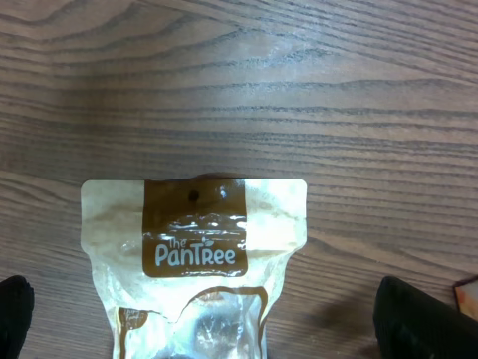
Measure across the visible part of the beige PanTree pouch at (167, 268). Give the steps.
Real size ≈ 13.7 cm
Edges: (93, 268), (285, 268)
Size in pixels = 285 − 93 = 192 px
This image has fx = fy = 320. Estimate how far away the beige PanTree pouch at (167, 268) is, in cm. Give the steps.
Depth = focal length × real size / size in pixels = 320 × 13.7 / 192 = 22.8 cm
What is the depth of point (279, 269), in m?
0.228
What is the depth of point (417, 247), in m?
0.243
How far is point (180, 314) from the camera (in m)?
0.238
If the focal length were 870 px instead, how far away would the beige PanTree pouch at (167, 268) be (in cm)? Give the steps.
Depth = focal length × real size / size in pixels = 870 × 13.7 / 192 = 62.1 cm
